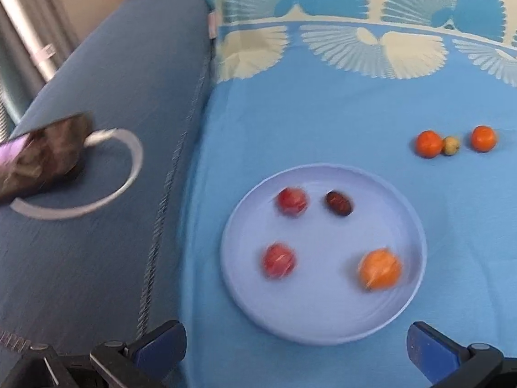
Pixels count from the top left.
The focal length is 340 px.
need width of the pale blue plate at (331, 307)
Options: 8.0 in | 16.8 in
8.0 in

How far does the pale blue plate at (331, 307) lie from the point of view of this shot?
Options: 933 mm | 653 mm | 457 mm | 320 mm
320 mm

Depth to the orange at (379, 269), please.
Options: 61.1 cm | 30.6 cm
30.6 cm

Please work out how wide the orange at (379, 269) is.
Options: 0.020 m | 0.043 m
0.043 m

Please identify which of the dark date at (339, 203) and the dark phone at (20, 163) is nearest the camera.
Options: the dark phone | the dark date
the dark phone

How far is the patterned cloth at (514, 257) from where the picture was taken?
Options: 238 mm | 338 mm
338 mm

